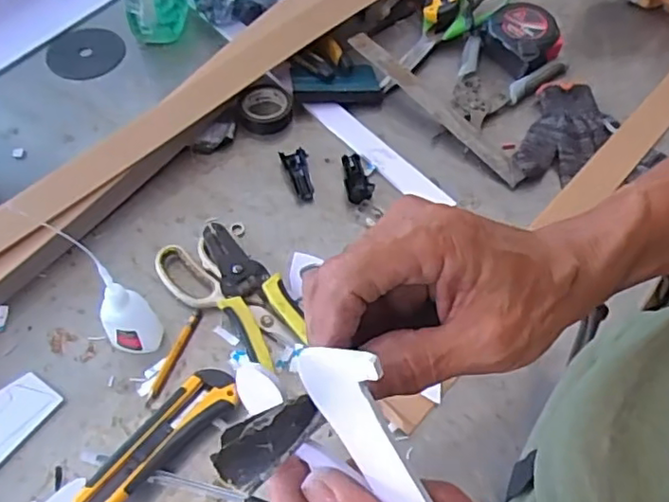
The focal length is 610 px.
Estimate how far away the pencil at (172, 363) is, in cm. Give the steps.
Edges: (200, 309), (146, 404)
Physical size across the line of sight ≈ 9.1 cm
Size in the image = √((200 - 146)² + (404 - 309)²) = 109 px
Depth = focal length · physical size / size in the image = 610 · 9.1 / 109 = 50.9 cm
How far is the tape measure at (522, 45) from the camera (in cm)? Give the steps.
Edges: (483, 41), (562, 41)
Physical size across the line of sight ≈ 9.3 cm
Size in the image = 562 - 483 = 79 px
Depth = focal length · physical size / size in the image = 610 · 9.3 / 79 = 71.8 cm
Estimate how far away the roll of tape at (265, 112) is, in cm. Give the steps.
Edges: (236, 109), (293, 109)
Physical size across the line of sight ≈ 6.1 cm
Size in the image = 293 - 236 = 57 px
Depth = focal length · physical size / size in the image = 610 · 6.1 / 57 = 65.3 cm
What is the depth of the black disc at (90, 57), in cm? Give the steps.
Edges: (46, 62), (125, 46)
Physical size across the line of sight ≈ 9.6 cm
Size in the image = √((125 - 46)² + (62 - 46)²) = 81 px
Depth = focal length · physical size / size in the image = 610 · 9.6 / 81 = 72.3 cm
